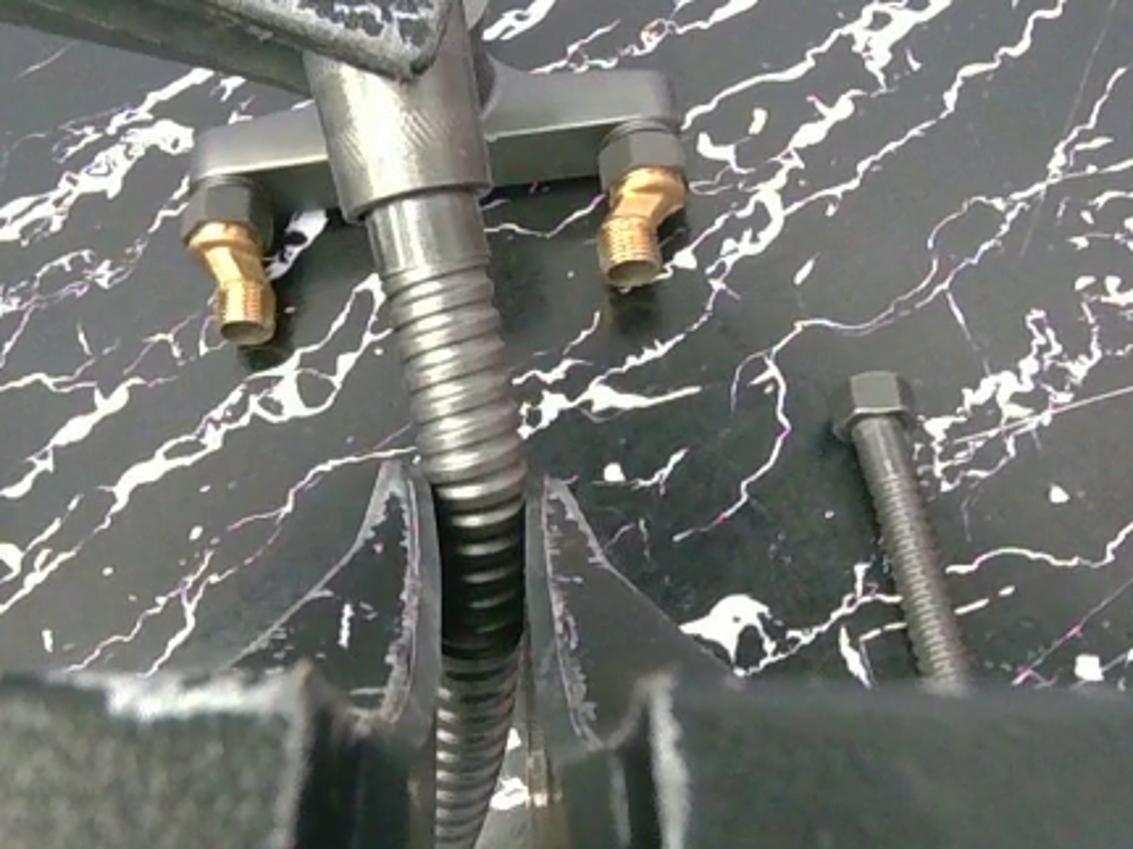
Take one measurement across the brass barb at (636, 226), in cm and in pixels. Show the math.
Actual size ~ 4.2 cm
Opposite edges: (615, 287), (659, 166)
Apparent size = sqrt((659 - 615)**2 + (287 - 166)**2) = 129 px
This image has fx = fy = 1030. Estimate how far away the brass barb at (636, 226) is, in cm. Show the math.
Distance = focal length * actual size / apparent size = 1030 * 4.2 / 129 = 33.5 cm
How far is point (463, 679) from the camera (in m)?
0.14
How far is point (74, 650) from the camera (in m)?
0.31
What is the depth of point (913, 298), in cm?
32.9
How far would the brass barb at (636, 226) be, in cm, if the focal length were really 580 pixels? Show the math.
Distance = focal length * actual size / apparent size = 580 * 4.2 / 129 = 18.9 cm
